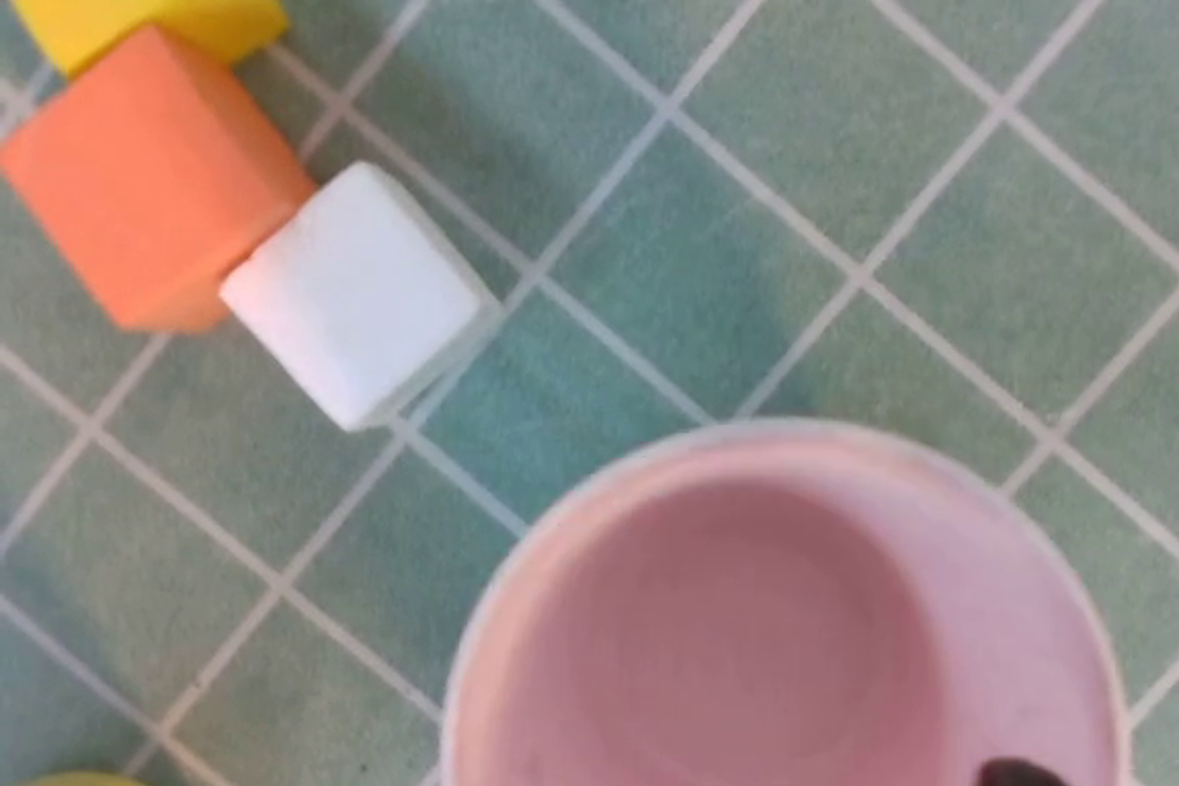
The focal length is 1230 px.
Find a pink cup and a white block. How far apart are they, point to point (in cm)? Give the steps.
Pink cup: at (745, 670), depth: about 24.9 cm
White block: at (361, 296), depth: about 22.9 cm
Gap across the image: about 10.2 cm
Depth gap = 24.9 - 22.9 = 2.0 cm
Straight-line distance = sqrt(gap across the image^2 + depth gap^2) = sqrt(10.2^2 + 2.0^2) = 10.4 cm
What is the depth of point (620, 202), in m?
0.26
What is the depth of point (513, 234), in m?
0.26
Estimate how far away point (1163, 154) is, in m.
0.25
